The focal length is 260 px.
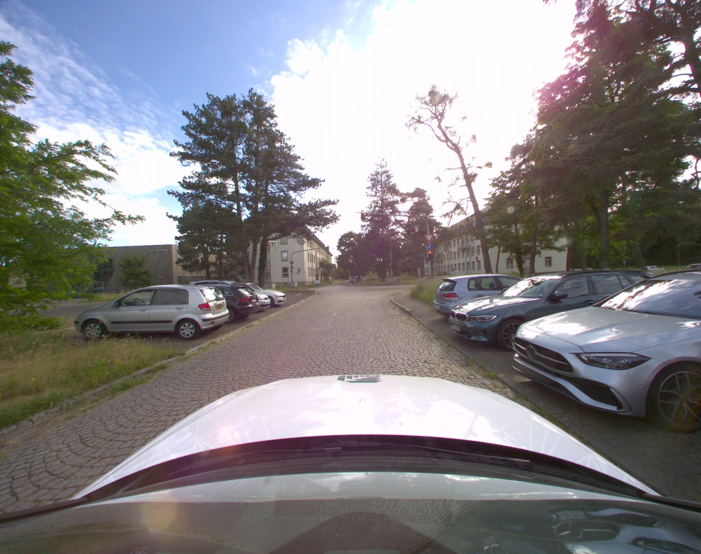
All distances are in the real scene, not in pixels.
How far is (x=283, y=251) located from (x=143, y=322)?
166 feet

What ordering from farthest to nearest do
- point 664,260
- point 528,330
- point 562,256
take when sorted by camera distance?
1. point 664,260
2. point 562,256
3. point 528,330

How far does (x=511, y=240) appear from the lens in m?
28.9

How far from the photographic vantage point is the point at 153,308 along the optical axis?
7130 millimetres

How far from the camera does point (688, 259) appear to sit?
6886 centimetres

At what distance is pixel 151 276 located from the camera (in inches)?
1791

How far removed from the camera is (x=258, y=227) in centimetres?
2724

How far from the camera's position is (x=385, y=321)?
8964 millimetres

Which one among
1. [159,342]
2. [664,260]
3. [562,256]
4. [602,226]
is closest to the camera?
[159,342]

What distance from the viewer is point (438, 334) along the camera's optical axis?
6.82 m

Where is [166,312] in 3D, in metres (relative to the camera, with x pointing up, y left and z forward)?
(-0.99, 5.15, 7.15)

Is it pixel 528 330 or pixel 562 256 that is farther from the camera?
pixel 562 256

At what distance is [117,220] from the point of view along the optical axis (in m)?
9.08

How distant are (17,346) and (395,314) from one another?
10303mm

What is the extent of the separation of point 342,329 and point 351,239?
190 ft

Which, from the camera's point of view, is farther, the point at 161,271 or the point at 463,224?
the point at 161,271

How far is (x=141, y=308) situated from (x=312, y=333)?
467 cm

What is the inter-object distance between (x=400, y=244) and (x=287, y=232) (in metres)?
22.0

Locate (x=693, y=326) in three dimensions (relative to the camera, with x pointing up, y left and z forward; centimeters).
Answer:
(-51, -344, 267)

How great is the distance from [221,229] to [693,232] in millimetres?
27076

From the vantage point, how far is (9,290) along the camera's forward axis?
24.3 ft

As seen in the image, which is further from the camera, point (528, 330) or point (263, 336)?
point (263, 336)

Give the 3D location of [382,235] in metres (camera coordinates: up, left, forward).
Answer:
(7.36, -5.02, 49.07)
